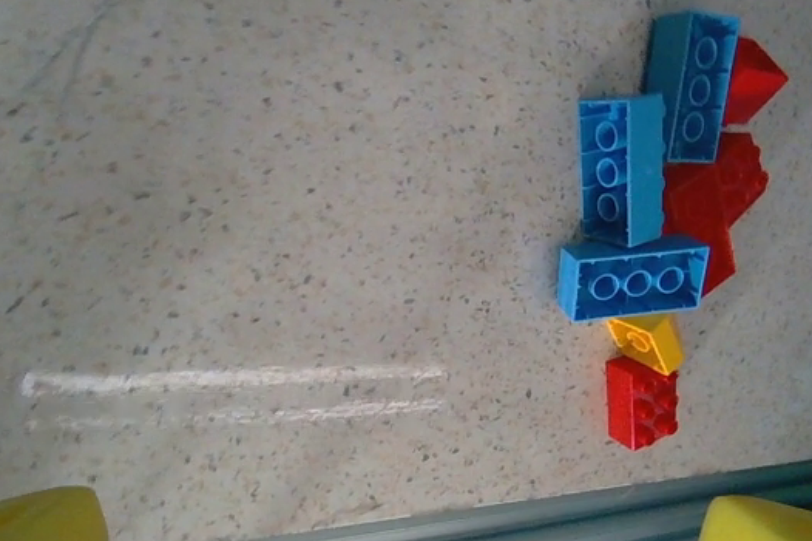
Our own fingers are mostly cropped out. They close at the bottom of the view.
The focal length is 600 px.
**What planar move lines the claw up with the blue brick located at [692, 50], no forward motion? Give it in centimeters. Answer in a sentence.**
The planar move that aligns the end effector with the blue brick located at [692, 50] is 12.8 cm right and 5.3 cm up.

**which way to nudge the arm for the red lego located at [641, 393], left or right
Answer in a sentence.**
From the hand's current position, the red lego located at [641, 393] is to the right.

**How far does the arm still need to advance before the fingertips are even with the blue brick located at [692, 50]? Give it in centimeters. Answer in a sentence.**
For the fingertips to be even with the blue brick located at [692, 50], the arm must advance 22.2 cm.

